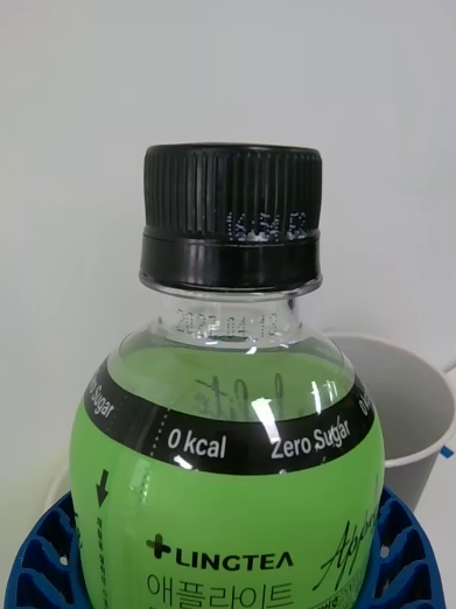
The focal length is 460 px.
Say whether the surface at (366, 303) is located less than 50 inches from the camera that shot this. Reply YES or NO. YES
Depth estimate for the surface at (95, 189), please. 356 millimeters
